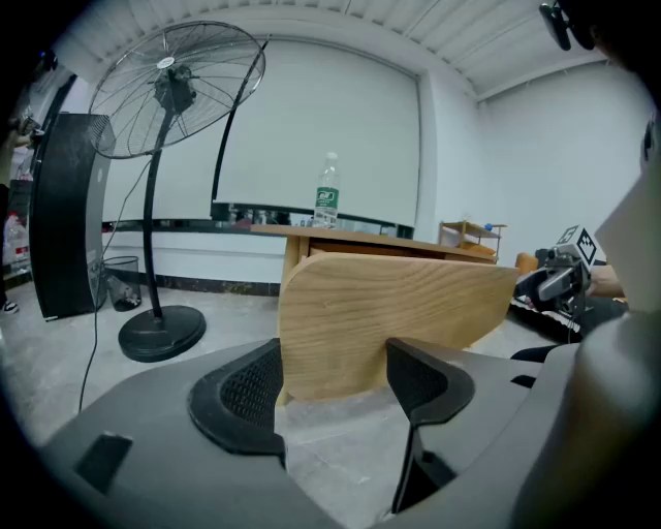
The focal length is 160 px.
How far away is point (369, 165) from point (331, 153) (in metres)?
0.994

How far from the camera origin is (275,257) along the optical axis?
3.196ft

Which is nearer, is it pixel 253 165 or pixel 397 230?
pixel 253 165

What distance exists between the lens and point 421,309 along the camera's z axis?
9.7cm

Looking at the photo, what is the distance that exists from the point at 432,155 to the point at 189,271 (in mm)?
2211

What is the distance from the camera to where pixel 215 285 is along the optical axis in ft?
2.946

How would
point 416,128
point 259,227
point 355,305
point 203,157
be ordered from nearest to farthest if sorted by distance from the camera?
point 355,305 → point 259,227 → point 203,157 → point 416,128

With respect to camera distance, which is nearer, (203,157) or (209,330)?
(209,330)

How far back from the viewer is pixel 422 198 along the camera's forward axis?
4.360 feet

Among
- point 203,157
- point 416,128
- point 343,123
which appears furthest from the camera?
point 416,128

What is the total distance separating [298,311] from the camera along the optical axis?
0.070m

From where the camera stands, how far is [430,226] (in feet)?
4.155

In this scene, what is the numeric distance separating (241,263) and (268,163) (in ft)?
2.474

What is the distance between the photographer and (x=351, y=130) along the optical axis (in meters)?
1.088

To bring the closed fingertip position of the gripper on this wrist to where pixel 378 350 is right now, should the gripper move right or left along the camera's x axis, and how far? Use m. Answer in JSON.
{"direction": "right", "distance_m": 0.022}

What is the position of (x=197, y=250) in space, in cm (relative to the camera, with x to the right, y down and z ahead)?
(-88.0, -8.1, 82.9)

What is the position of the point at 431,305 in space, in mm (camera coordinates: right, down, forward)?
(69, 30, 99)

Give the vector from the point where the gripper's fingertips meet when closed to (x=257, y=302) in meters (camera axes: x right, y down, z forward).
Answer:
(-0.480, 0.191, 0.794)

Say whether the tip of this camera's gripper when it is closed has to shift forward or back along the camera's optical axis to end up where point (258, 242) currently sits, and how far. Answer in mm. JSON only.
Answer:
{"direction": "forward", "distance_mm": 823}

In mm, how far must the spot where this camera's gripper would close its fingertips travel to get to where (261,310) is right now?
842

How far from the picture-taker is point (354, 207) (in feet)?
4.035

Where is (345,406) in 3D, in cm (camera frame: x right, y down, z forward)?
(3.3, 39.9, 34.4)

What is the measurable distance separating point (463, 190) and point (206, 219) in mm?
2333

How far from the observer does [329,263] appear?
7.3 cm

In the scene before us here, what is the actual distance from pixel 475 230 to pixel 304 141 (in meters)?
1.618

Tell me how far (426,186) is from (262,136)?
147.3 cm

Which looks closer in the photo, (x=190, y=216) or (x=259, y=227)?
(x=259, y=227)
